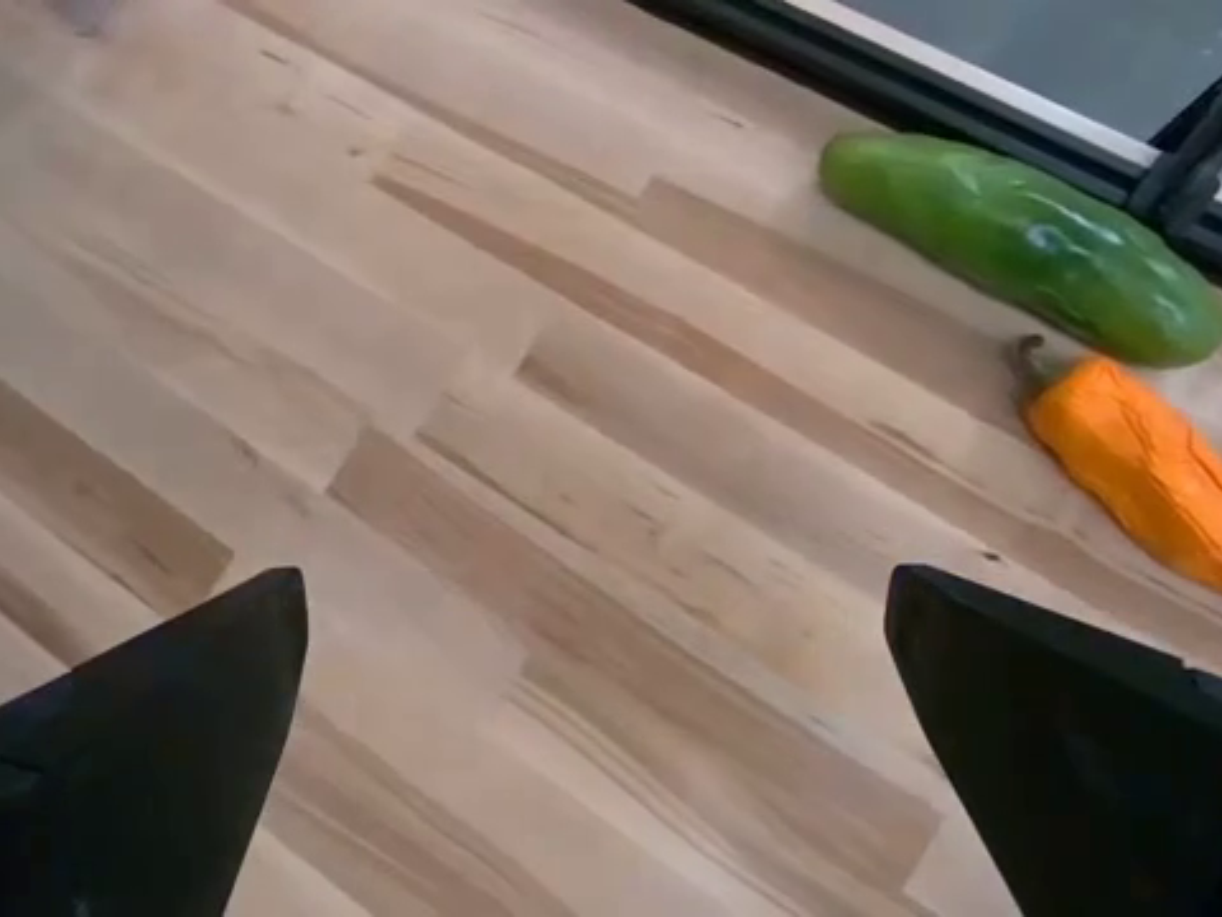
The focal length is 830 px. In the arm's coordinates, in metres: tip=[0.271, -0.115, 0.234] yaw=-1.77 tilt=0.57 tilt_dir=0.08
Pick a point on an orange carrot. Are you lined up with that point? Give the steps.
Orange carrot: pixel (1169, 485)
Going straight down, the gripper lands at: (659, 611)
Error right in the picture ≈ 0.186 m
Error up in the picture ≈ 0.046 m
Picture right, in the arm's axes = (cos(yaw), sin(yaw)) = (cos(-1.77), sin(-1.77)) = (-0.198, -0.980)
Picture up, in the arm's axes = (-sin(yaw), cos(yaw)) = (0.980, -0.198)
Move = error right × picture right + error up × picture up = 0.186 × (-0.198, -0.980) + 0.046 × (0.980, -0.198) = (0.008, -0.191) m
New position = tip + move = (0.271, -0.115) + (0.008, -0.191) = (0.279, -0.306) m
Distance to move = √(0.008² + (-0.191)²) = 0.191 m
Lined up (within 0.02 m)? 0.191 ≥ 0.02, so no
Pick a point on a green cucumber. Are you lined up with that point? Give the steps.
Green cucumber: pixel (1027, 245)
Going straight down, the gripper lands at: (659, 611)
Error right in the picture ≈ 0.144 m
Error up in the picture ≈ 0.138 m
Picture right, in the arm's axes = (cos(yaw), sin(yaw)) = (cos(-1.77), sin(-1.77)) = (-0.198, -0.980)
Picture up, in the arm's axes = (-sin(yaw), cos(yaw)) = (0.980, -0.198)
Move = error right × picture right + error up × picture up = 0.144 × (-0.198, -0.980) + 0.138 × (0.980, -0.198) = (0.107, -0.168) m
New position = tip + move = (0.271, -0.115) + (0.107, -0.168) = (0.378, -0.283) m
Distance to move = √(0.107² + (-0.168)²) = 0.199 m
Lined up (within 0.02 m)? 0.199 ≥ 0.02, so no
